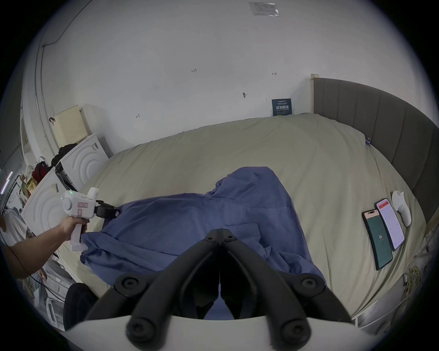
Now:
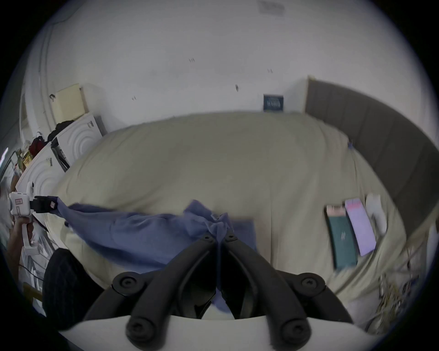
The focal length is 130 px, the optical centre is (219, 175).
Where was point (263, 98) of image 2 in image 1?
[271, 103]
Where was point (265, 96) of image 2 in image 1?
[273, 100]
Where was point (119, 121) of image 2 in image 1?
[124, 141]
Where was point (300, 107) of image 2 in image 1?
[308, 108]
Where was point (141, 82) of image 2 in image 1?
[143, 99]
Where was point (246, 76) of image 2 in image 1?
[251, 82]
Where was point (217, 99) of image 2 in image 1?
[225, 109]
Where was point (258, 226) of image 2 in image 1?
[312, 245]
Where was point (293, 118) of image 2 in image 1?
[306, 120]
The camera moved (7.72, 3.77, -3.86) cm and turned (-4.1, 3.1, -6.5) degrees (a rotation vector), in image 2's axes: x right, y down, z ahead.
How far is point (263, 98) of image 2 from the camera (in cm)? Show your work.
Same point in image 1: (271, 103)
Lens distortion: too large to triangulate
Depth by eye ≈ 93.0 cm
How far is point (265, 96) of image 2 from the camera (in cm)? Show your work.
Same point in image 1: (273, 100)
Lens distortion: too large to triangulate
Depth by eye ≈ 91.4 cm
